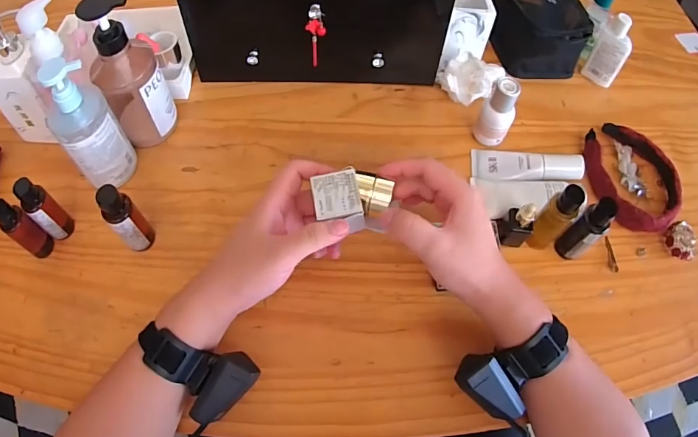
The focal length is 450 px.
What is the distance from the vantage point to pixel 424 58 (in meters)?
0.581

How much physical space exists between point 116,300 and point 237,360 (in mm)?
161

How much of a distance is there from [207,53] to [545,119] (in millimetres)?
459

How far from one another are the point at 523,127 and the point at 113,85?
19.21 inches

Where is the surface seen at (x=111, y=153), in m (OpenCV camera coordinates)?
(-0.249, -0.062, 0.427)

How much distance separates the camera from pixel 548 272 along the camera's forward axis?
450 mm

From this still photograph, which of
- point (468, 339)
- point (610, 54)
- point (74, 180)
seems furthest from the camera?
point (610, 54)

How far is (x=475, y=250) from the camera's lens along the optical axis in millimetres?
342

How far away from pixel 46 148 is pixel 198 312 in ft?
1.171

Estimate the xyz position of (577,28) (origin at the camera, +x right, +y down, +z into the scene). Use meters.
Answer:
(0.304, -0.238, 0.501)

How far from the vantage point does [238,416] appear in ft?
1.247

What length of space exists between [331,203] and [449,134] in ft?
0.769

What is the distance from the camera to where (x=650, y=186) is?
50.0 centimetres

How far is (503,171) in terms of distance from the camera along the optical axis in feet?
1.612

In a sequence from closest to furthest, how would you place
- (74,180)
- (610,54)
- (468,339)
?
(468,339)
(74,180)
(610,54)

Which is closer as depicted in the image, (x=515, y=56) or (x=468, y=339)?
(x=468, y=339)

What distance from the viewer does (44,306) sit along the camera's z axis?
403 mm

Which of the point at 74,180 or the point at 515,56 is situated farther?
the point at 515,56

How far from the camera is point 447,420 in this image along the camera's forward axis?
1.267ft

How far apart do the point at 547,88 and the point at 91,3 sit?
57.6cm

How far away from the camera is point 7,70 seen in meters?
0.388

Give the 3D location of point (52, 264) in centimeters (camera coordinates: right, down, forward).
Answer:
(-32.7, 6.2, 42.6)
